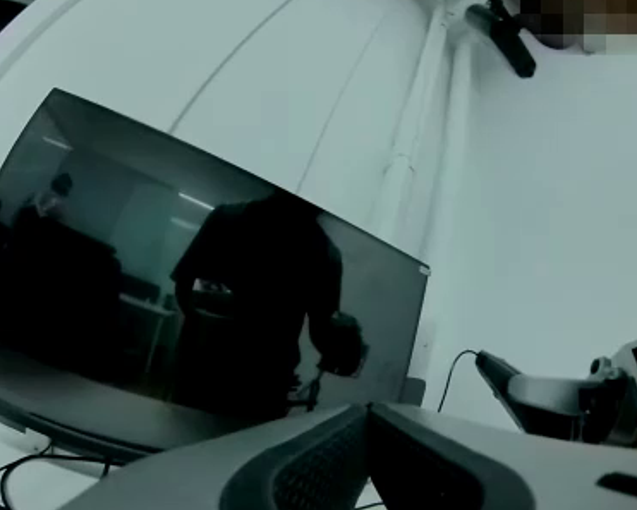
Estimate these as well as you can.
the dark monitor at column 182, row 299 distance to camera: 274 millimeters
